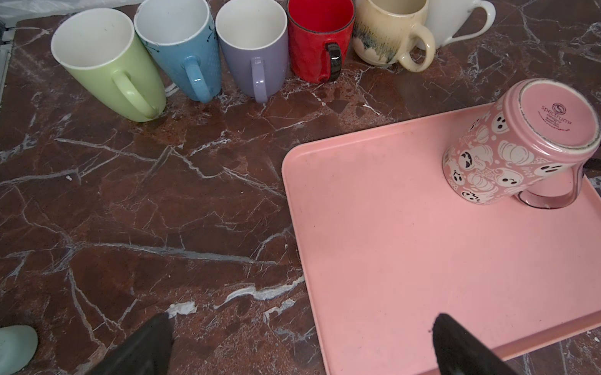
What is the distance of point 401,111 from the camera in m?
0.37

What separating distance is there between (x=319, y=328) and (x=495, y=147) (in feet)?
0.81

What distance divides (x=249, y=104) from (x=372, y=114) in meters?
0.18

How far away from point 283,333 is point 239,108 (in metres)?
0.27

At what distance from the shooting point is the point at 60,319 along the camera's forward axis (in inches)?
10.78

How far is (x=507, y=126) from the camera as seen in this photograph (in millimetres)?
232

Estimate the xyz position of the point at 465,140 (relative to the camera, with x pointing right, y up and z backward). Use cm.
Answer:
(18.9, 5.1, -29.2)

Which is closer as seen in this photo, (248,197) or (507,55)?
(248,197)

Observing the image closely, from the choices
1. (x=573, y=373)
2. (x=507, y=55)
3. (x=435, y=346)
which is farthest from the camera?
(x=507, y=55)

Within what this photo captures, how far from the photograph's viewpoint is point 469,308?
0.28 m

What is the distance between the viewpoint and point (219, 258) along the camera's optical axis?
0.30 m

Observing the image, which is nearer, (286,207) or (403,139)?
(286,207)

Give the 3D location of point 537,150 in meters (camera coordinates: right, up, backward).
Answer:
(0.205, 0.030, -0.219)

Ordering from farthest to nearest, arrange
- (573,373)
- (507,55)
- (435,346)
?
(507,55) → (573,373) → (435,346)

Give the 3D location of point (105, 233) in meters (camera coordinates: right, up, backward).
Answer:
(-0.226, -0.049, -0.305)

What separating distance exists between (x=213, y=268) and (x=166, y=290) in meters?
0.05

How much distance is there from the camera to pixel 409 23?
0.32 metres

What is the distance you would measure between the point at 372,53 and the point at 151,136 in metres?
0.32

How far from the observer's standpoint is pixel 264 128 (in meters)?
0.36

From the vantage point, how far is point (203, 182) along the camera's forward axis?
0.33m

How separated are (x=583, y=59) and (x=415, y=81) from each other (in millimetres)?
296

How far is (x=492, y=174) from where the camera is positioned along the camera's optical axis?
26.7 cm

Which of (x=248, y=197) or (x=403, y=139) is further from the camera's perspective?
(x=403, y=139)
